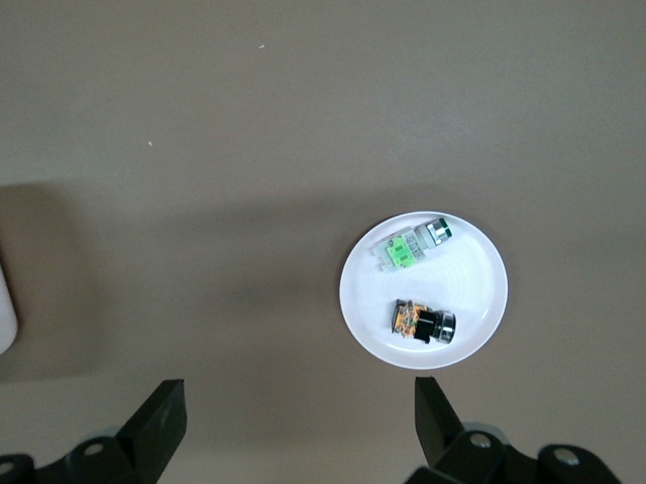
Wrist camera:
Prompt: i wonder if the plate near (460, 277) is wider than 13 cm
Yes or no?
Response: yes

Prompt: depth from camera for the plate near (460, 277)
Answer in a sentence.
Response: The depth of the plate near (460, 277) is 44.3 cm.

